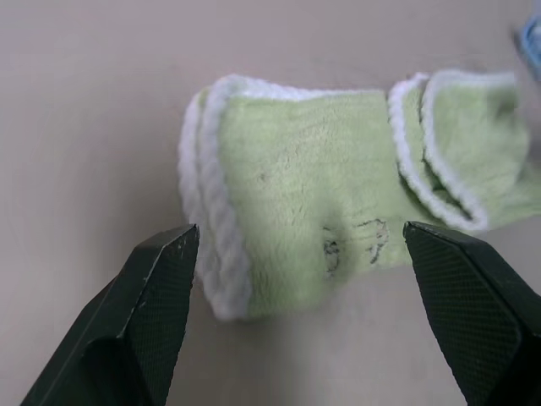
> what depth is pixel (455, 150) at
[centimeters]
About 21.2 centimeters.
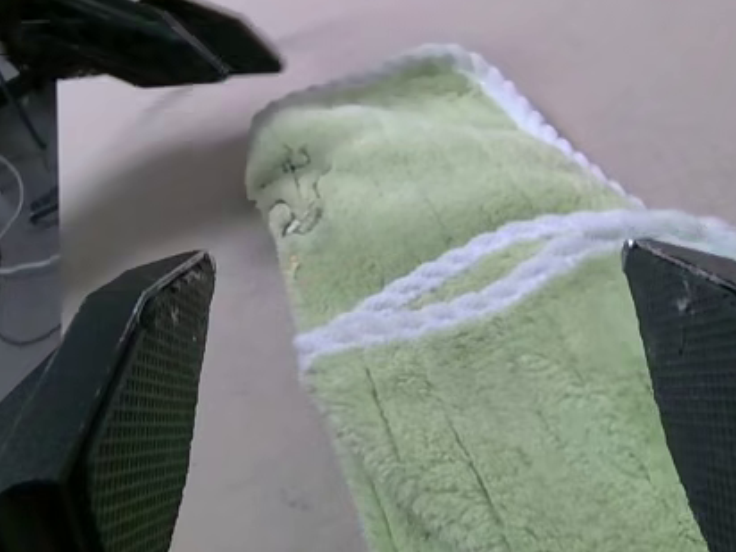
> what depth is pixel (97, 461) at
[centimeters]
About 6.2 centimeters.
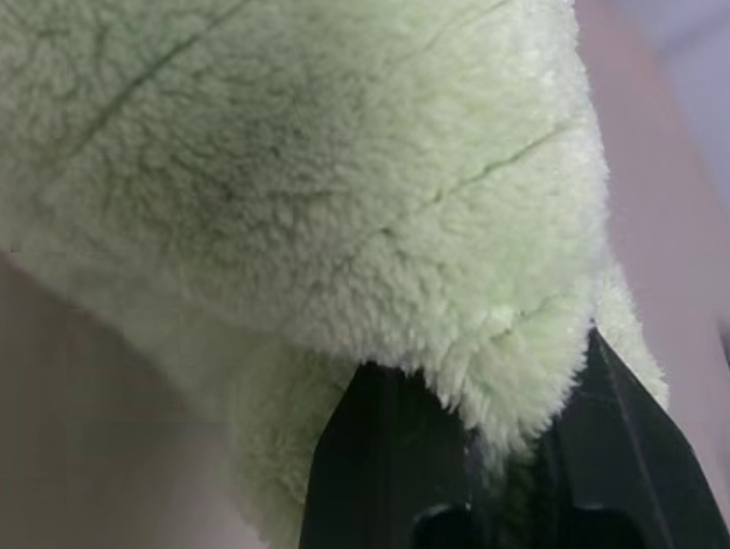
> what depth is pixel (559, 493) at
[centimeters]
About 6.1 centimeters.
